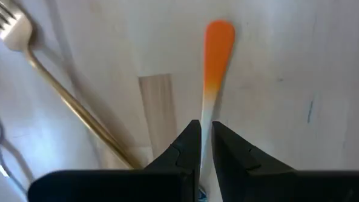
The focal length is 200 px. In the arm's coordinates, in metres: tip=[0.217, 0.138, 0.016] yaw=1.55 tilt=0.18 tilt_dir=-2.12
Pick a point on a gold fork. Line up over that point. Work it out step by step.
Gold fork: at (14, 28)
Going straight down, the gripper lands at: (209, 113)
Gap right in the picture ≈ -0.132 m
Gap up in the picture ≈ 0.056 m
Picture right, in the arm's axes = (cos(yaw), sin(yaw)) = (cos(1.55), sin(1.55)) = (0.021, 1.000)
Picture up, in the arm's axes = (-sin(yaw), cos(yaw)) = (-1.000, 0.021)
Move = gap right · picture right + gap up · picture up = -0.132 · (0.021, 1.000) + 0.056 · (-1.000, 0.021) = (-0.059, -0.131) m
New position = tip + move = (0.217, 0.138) + (-0.059, -0.131) = (0.158, 0.007) m
Distance to move = √((-0.059)² + (-0.131)²) = 0.144 m
Lined up before the move (within 0.02 m)? 0.144 ≥ 0.02, so no
